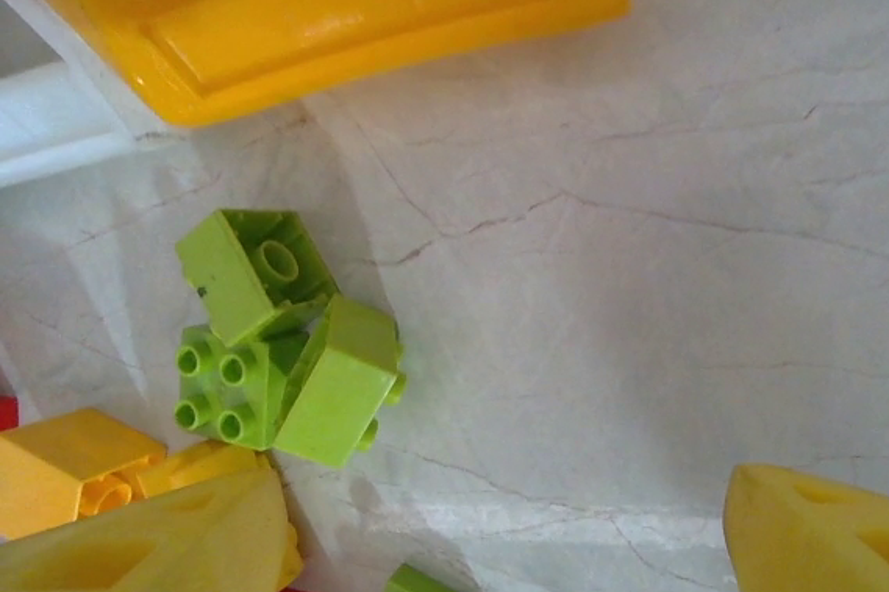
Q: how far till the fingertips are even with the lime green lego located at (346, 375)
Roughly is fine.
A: 5 centimetres
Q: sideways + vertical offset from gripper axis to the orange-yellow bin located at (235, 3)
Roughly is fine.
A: 6 centimetres to the left, then 7 centimetres up
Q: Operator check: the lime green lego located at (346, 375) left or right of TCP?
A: left
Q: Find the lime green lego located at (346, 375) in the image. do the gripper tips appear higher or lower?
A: lower
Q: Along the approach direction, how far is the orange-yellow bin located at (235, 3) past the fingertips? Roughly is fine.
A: 8 centimetres
